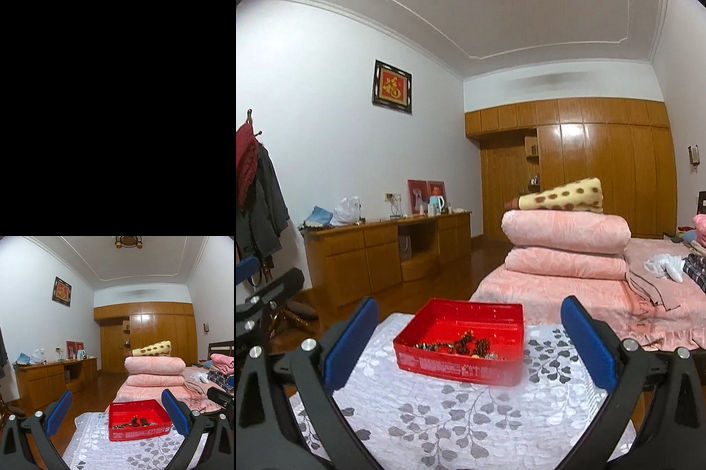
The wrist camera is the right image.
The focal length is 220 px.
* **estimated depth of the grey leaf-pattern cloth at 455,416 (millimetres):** 267
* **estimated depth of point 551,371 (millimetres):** 356
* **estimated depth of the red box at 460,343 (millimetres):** 463
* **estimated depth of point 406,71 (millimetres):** 2380
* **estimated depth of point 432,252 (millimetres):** 2548
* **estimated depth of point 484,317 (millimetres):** 561
